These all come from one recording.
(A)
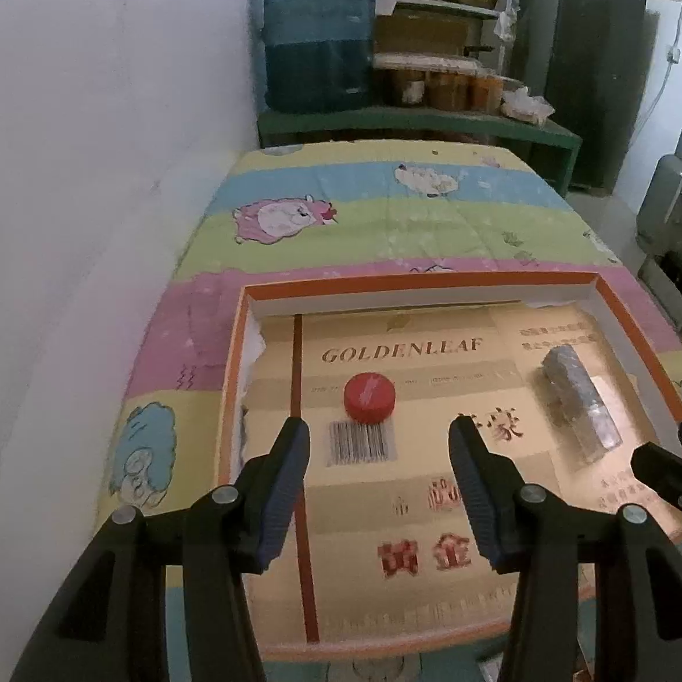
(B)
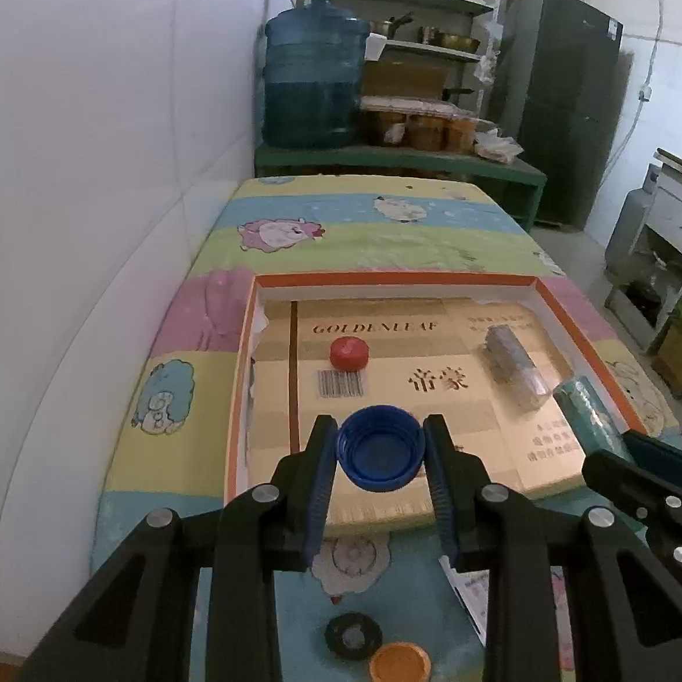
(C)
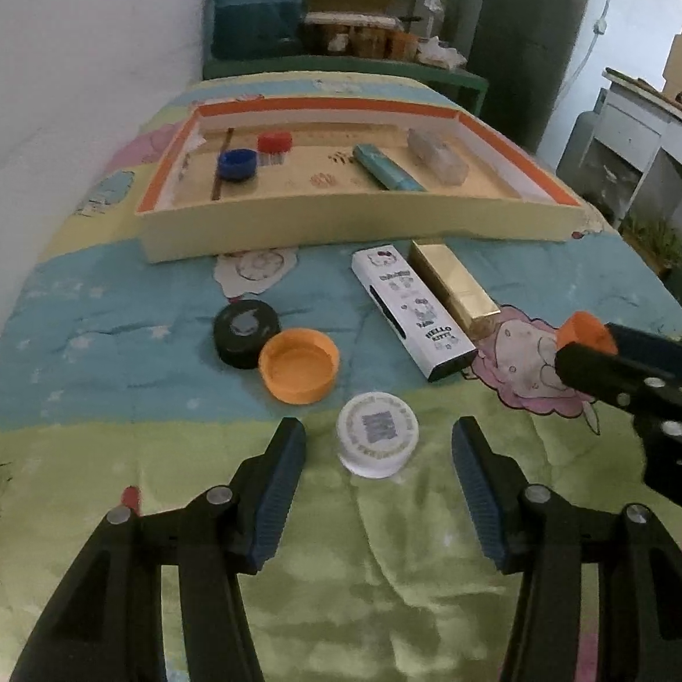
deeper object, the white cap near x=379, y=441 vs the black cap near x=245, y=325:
the black cap
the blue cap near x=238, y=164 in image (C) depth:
8.6 inches
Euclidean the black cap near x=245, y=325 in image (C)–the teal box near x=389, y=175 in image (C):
6.3 inches
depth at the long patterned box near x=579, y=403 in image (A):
7.8 inches
